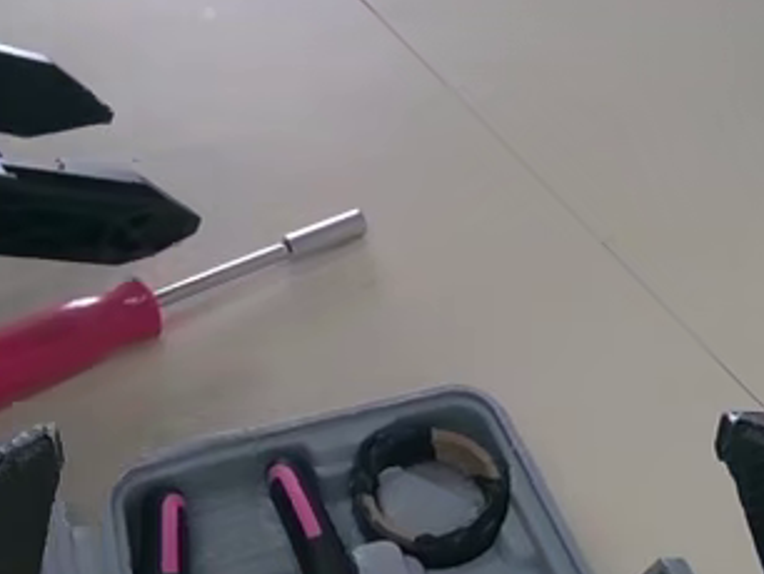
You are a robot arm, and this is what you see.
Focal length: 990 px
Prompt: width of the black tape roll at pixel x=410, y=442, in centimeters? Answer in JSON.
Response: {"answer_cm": 4.5}

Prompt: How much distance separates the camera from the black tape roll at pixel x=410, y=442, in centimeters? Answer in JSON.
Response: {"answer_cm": 28.5}

